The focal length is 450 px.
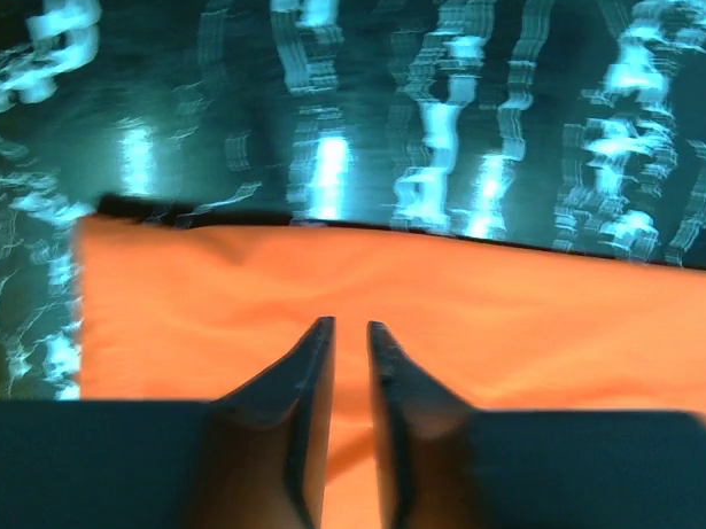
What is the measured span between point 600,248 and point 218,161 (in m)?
0.211

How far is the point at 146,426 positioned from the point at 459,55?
19.8 cm

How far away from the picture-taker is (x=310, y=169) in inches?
7.79

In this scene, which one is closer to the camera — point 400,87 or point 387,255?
point 400,87

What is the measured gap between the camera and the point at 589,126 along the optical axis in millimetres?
219

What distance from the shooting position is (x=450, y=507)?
0.124ft

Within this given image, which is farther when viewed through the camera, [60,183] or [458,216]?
[458,216]

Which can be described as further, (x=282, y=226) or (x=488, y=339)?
(x=488, y=339)

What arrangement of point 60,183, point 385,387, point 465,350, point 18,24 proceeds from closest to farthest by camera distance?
point 385,387 → point 18,24 → point 60,183 → point 465,350

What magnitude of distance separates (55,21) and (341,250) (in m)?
0.139

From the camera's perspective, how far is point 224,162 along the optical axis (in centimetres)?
18.8

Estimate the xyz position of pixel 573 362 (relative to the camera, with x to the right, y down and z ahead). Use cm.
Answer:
(13.6, 6.0, 27.3)

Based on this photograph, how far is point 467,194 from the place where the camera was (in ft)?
0.721

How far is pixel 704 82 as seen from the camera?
22.3cm

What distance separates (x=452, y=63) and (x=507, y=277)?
4.48 inches

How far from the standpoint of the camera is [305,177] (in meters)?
0.199

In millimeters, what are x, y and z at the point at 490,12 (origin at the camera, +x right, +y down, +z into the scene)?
(58, -106, 187)

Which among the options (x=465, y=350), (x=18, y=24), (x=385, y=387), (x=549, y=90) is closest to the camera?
(x=385, y=387)

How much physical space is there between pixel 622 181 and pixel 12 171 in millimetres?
283

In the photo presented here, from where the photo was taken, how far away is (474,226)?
0.228 m

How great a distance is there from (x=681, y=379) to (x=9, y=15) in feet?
1.368

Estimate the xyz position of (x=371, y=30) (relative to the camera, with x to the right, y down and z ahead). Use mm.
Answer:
(7, -94, 180)

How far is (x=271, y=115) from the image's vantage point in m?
0.185
